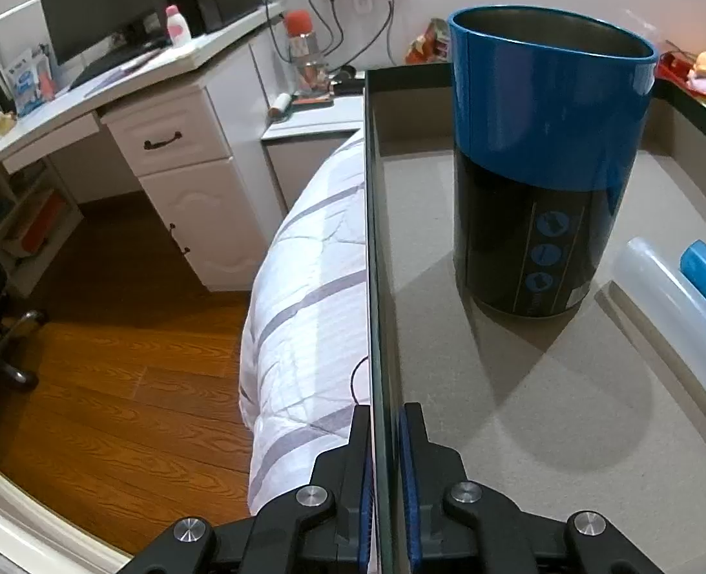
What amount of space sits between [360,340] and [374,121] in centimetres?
15.2

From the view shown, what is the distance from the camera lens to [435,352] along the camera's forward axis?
154 mm

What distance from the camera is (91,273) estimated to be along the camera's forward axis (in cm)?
145.9

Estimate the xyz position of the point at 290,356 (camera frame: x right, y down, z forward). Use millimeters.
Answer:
(-27, 30, 169)

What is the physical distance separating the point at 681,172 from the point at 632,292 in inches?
6.19

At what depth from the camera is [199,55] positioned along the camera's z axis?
653mm

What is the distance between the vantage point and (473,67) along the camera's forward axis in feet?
0.306

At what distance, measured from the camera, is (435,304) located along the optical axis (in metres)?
0.169

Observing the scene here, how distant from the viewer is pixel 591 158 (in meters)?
0.092

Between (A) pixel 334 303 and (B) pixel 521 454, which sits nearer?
(B) pixel 521 454

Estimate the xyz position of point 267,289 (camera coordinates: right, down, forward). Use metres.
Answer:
(-0.046, 0.001, 0.209)

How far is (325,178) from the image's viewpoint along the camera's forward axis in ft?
0.847

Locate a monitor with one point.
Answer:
(101, 12)

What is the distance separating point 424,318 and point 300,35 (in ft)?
3.309

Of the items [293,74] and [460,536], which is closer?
[460,536]

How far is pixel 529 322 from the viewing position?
0.506ft

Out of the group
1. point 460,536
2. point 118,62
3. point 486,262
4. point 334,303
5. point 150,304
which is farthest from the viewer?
point 150,304

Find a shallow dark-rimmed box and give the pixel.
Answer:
(376, 251)

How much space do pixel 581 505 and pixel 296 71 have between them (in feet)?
3.761
